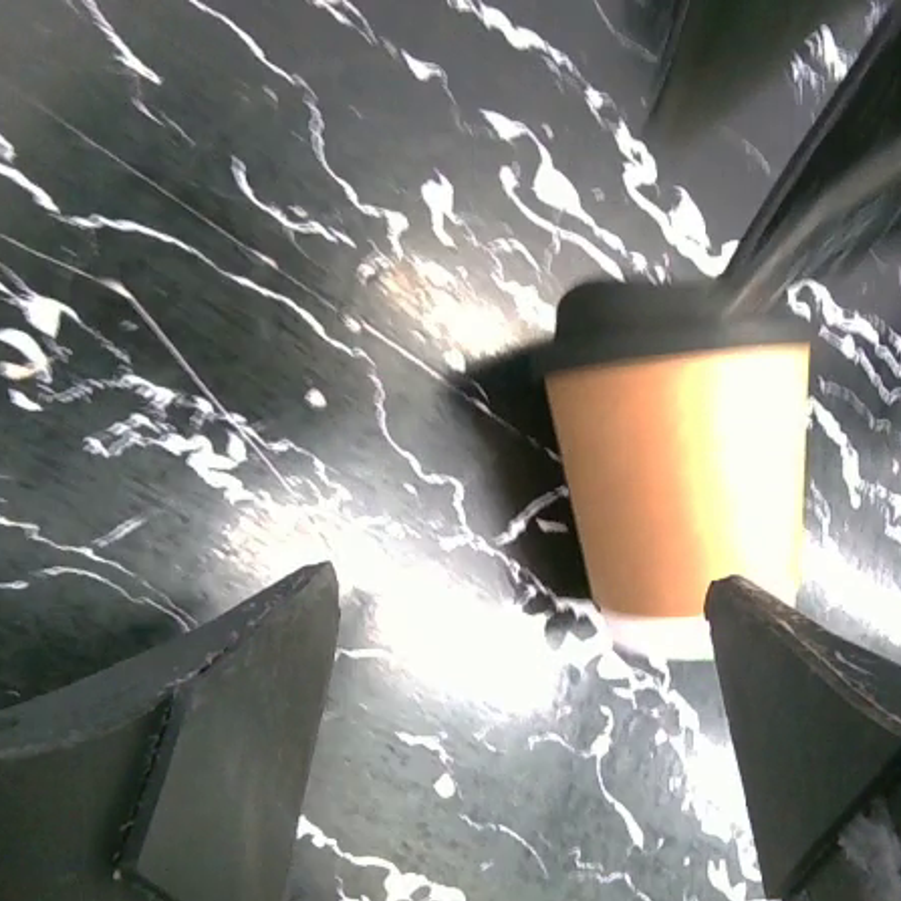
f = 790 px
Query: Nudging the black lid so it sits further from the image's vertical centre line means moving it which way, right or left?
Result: Right.
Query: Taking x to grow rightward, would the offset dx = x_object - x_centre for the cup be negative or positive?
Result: Positive.
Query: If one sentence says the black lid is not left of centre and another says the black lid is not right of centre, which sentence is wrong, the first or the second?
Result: The second.
